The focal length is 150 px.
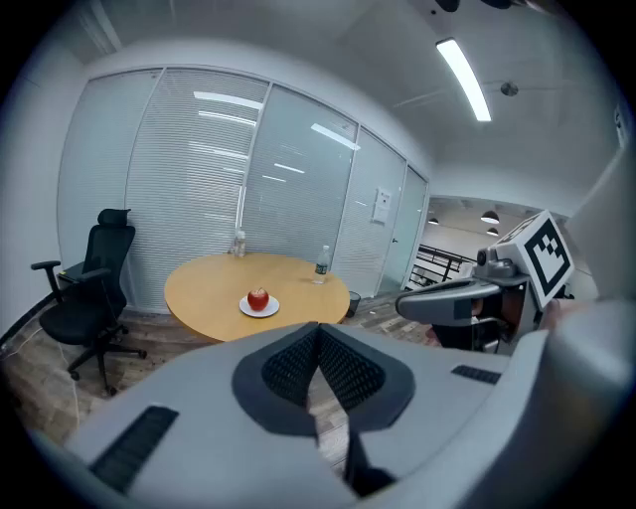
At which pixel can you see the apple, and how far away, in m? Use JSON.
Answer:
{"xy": [259, 297], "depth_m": 0.489}

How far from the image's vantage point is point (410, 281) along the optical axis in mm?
3133

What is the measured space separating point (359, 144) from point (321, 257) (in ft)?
5.370

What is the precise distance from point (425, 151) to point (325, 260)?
11.143 feet

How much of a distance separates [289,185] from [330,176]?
0.479 metres

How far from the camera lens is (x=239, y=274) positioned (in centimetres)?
75.0

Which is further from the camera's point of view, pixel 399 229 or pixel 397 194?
pixel 399 229

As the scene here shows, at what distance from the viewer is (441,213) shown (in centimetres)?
375.3

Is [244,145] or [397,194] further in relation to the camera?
[397,194]

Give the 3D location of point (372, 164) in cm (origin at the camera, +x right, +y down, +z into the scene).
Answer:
(69.8, -117.6, 175.9)

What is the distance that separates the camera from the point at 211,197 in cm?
102.9

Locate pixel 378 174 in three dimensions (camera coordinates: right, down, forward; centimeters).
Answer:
(80.8, -108.6, 185.1)

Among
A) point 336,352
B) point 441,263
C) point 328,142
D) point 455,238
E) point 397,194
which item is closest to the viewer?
point 336,352

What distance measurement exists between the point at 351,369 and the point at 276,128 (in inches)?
64.99

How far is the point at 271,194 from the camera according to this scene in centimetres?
127.1

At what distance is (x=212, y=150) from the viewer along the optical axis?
36.31 inches

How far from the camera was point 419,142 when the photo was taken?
2198 mm

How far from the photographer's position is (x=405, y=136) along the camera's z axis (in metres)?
1.972
